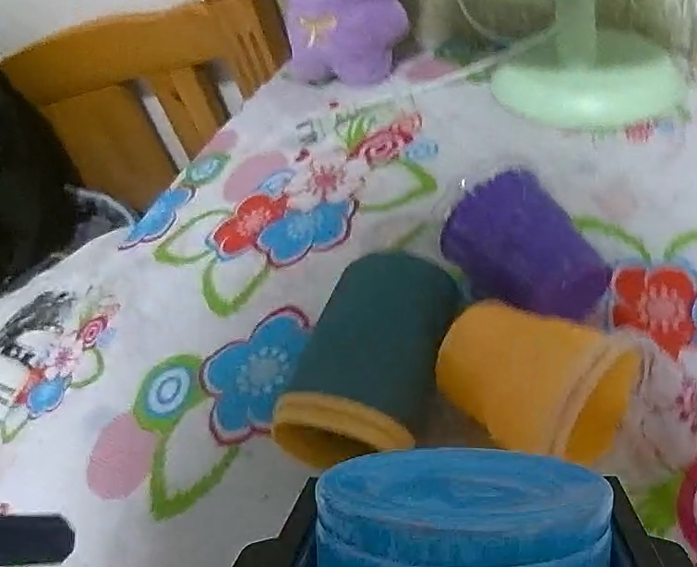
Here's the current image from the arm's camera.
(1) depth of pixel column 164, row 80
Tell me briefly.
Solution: Depth: 758mm.
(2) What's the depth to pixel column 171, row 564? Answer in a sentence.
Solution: That's 264mm.
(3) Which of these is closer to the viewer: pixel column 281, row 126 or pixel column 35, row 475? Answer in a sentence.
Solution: Pixel column 35, row 475 is the nearer one.
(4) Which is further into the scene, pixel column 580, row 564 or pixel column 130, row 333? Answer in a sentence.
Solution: Pixel column 130, row 333 is farther.
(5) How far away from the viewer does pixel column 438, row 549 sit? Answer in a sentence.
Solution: That's 73mm.
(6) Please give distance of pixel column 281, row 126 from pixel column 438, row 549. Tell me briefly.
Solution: Somewhere around 512mm.
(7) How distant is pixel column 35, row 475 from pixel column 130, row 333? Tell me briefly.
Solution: Close to 124mm.
